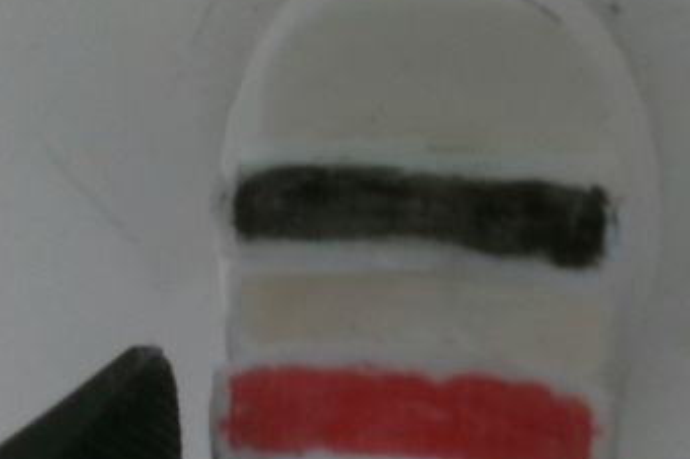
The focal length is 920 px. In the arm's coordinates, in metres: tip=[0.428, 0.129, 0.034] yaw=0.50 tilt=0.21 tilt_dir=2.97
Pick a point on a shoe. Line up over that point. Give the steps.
Shoe: pixel (415, 285)
Going straight down, the gripper lands at: (455, 415)
Offset right in the picture: about -0.003 m
Offset up in the picture: about 0.021 m
Picture right, in the arm's axes = (cos(yaw), sin(yaw)) = (cos(0.50), sin(0.50)) = (0.878, 0.479)
Picture up, in the arm's axes = (-sin(yaw), cos(yaw)) = (-0.479, 0.878)
Move = offset right * picture right + offset up * picture up = -0.003 * (0.878, 0.479) + 0.021 * (-0.479, 0.878) = (-0.013, 0.017) m
Goal = tip + move = (0.428, 0.129) + (-0.013, 0.017) = (0.415, 0.146) m
Distance to move = sqrt((-0.013)^2 + 0.017^2) = 0.021 m
Lined up before moving (within 0.02 m)? 0.021 >= 0.02, so no
